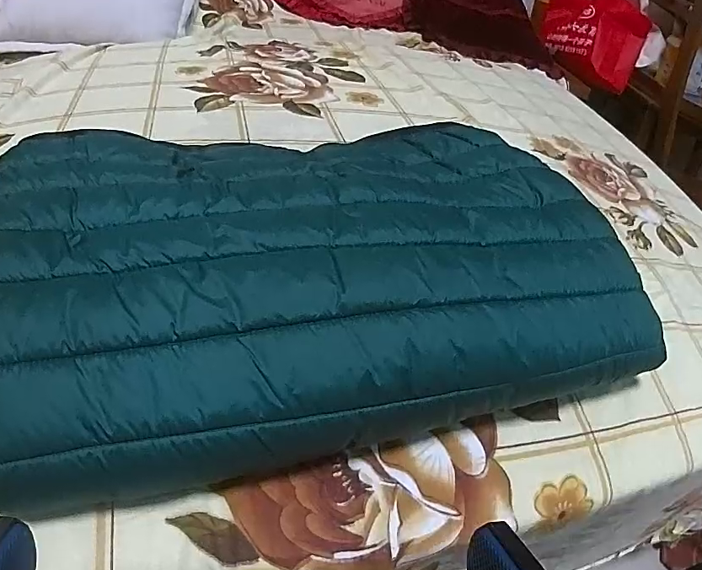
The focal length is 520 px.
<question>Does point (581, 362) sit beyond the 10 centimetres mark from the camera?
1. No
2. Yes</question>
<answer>2</answer>
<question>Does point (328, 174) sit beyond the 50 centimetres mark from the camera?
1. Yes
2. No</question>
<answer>2</answer>
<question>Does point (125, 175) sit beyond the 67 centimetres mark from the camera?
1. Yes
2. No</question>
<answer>2</answer>
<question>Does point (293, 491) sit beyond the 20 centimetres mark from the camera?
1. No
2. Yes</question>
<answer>2</answer>
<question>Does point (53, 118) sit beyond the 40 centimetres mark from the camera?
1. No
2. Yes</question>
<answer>2</answer>
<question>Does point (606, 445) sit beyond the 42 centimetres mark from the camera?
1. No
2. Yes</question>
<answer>1</answer>
